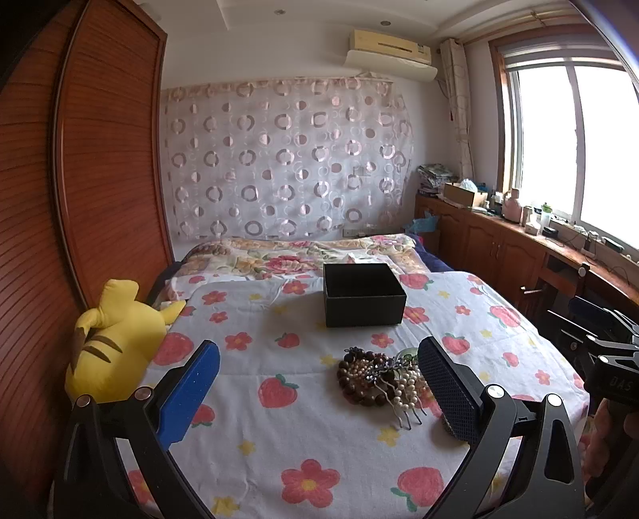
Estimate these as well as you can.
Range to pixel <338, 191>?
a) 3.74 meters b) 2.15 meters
b
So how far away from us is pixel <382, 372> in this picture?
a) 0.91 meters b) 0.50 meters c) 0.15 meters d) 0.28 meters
d
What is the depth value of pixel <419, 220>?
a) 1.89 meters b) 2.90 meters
a
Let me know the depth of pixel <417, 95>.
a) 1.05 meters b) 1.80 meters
b
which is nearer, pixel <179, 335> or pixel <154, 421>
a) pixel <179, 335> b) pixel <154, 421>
b
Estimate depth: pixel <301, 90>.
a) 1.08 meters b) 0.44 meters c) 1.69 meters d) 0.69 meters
c
